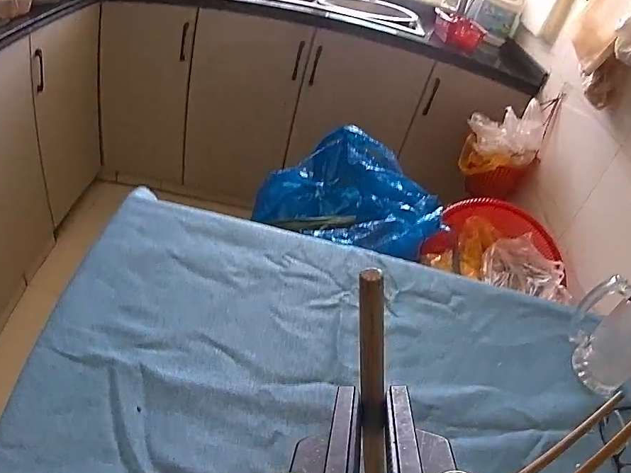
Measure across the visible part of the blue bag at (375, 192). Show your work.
True size ≈ 28.7 cm
Edges: (286, 168), (441, 210)
Size in pixels = √((441 − 286)² + (210 − 168)²) = 161 px
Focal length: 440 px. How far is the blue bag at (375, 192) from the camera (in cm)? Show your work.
Depth = focal length × true size / size in pixels = 440 × 28.7 / 161 = 78.4 cm
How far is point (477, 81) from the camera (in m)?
1.207
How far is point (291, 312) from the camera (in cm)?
43.9
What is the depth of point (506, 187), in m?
1.211
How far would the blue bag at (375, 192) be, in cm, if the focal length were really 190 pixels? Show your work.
Depth = focal length × true size / size in pixels = 190 × 28.7 / 161 = 33.9 cm
